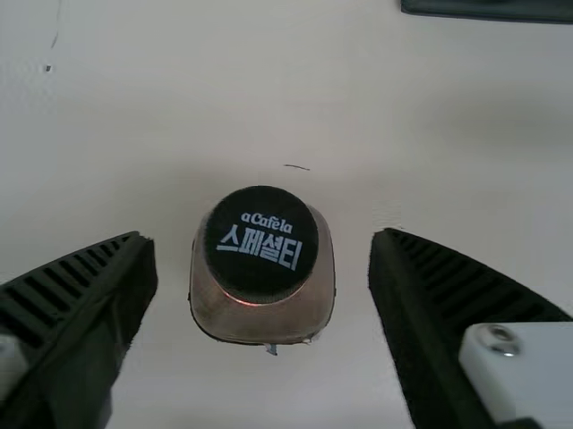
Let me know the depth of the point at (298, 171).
Approximately 305 millimetres.
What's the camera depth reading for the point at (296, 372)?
249 millimetres from the camera.
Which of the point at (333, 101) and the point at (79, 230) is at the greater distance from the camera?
That would be the point at (333, 101).
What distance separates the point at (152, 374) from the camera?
Maybe 243 millimetres.
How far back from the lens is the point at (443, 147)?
Looks like 321 millimetres.
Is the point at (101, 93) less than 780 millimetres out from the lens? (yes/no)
Yes.
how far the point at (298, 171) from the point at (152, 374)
The distance is about 192 millimetres.
